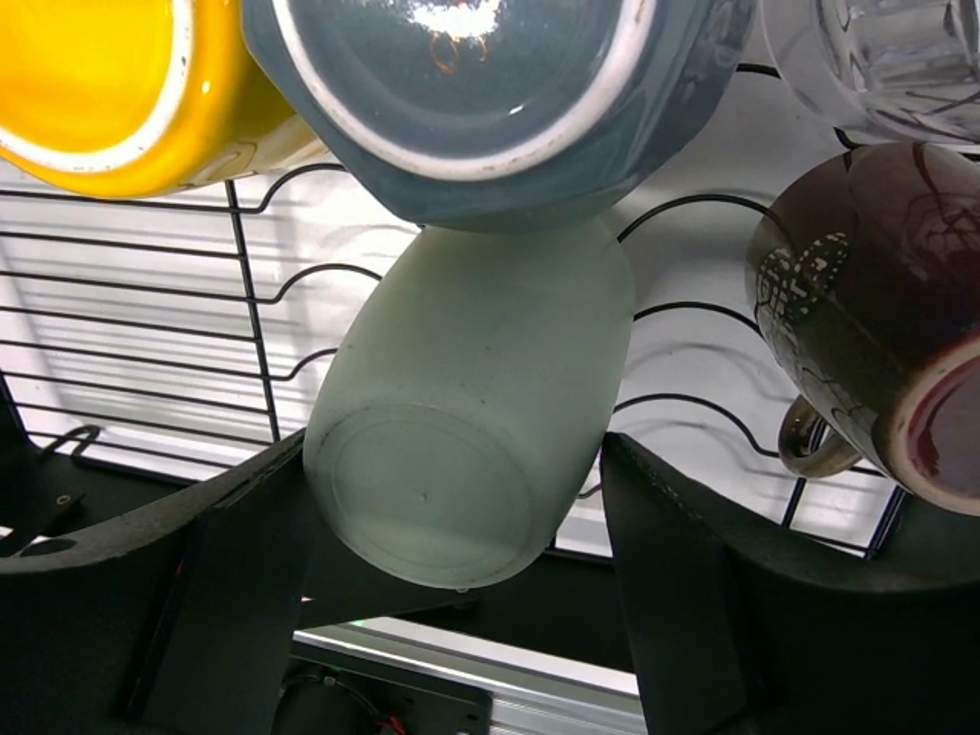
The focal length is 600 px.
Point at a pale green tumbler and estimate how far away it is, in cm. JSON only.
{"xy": [467, 398], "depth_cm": 10.7}
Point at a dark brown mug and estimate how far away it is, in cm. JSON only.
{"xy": [862, 282], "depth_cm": 12.4}
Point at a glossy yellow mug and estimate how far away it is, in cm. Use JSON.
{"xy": [133, 98], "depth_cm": 11.3}
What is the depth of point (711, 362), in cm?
22.7
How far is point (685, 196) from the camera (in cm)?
20.1
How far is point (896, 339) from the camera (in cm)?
11.0
